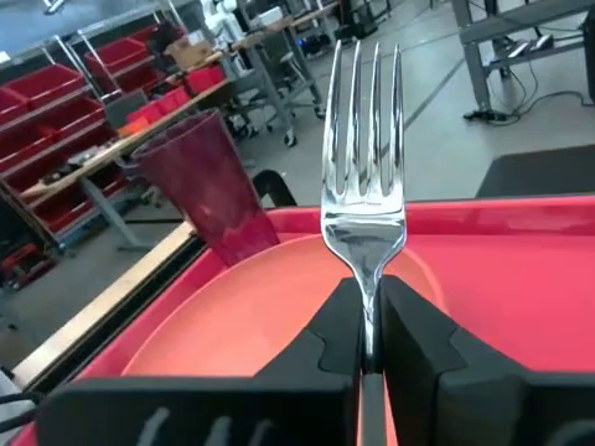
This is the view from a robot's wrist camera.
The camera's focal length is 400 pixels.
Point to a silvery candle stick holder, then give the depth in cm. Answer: Silvery candle stick holder not found
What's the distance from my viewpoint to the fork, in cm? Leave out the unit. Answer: 11
